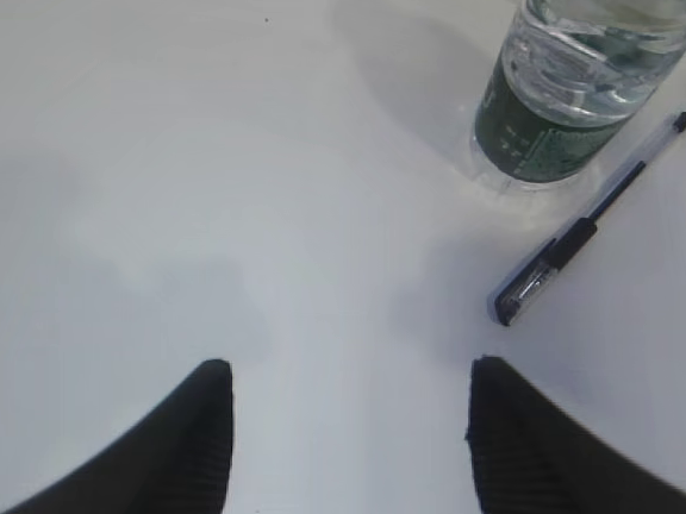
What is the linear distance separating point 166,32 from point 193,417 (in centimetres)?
29.7

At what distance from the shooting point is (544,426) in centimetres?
9.0

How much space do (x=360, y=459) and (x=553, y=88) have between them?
0.180 meters

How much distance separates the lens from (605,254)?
0.972 feet

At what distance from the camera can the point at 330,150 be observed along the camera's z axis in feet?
1.031

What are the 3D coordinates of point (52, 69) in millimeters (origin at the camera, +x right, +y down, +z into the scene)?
(-163, -106, 330)

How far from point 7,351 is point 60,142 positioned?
0.113m

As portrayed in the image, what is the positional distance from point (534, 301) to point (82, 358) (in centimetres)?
22.3

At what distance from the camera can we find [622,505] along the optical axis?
0.229ft

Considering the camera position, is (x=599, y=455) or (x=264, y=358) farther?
(x=264, y=358)

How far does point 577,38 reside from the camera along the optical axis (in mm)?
192

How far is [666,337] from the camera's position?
0.935 feet

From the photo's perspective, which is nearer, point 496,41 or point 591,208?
point 591,208

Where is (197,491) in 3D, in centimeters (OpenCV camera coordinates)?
(-2.4, 3.8, 9.6)

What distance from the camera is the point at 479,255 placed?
0.298 meters

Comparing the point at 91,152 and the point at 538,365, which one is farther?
the point at 91,152

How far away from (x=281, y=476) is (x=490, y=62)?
0.794ft

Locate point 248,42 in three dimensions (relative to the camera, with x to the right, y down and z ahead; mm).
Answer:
(-54, -122, 332)

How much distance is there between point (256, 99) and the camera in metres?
0.323

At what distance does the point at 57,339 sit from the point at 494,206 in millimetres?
229

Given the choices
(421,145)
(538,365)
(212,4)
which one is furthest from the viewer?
(212,4)

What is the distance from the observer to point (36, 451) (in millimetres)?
278

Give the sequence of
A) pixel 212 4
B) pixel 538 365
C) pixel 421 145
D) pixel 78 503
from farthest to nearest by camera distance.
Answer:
1. pixel 212 4
2. pixel 421 145
3. pixel 538 365
4. pixel 78 503
